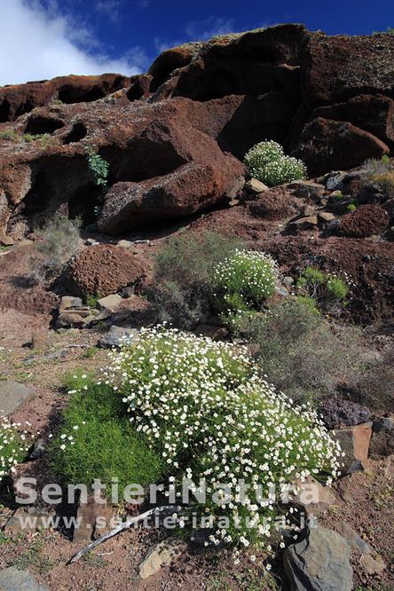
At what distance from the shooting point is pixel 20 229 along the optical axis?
1091cm

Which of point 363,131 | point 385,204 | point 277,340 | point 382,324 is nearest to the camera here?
point 277,340

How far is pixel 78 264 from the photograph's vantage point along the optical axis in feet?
23.5

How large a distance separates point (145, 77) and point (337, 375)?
51.3 feet

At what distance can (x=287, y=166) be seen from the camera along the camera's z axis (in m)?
10.1

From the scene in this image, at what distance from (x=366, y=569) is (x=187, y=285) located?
405cm

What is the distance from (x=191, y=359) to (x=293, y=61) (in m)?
12.4

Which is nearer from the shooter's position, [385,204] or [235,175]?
[385,204]

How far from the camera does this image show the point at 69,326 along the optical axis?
21.3ft

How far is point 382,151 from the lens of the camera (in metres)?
9.79

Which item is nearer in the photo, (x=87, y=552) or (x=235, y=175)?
(x=87, y=552)

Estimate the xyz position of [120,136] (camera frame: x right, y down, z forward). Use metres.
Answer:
(-1.86, -3.86, 10.70)

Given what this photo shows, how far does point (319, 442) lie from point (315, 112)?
31.0 ft

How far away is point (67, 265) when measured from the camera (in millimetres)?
7461

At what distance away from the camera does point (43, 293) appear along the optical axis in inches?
290

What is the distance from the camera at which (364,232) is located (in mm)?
7305

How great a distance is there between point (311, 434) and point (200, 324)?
8.87 ft

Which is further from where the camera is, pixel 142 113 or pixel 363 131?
pixel 142 113

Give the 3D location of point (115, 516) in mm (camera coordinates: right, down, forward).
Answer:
(-606, 1651, 3289)

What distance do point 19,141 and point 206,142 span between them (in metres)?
5.82

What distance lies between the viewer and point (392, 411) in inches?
170

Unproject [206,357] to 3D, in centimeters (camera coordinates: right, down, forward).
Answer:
(9, 59, 423)

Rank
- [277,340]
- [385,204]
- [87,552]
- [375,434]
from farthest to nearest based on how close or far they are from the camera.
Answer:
[385,204] → [277,340] → [375,434] → [87,552]
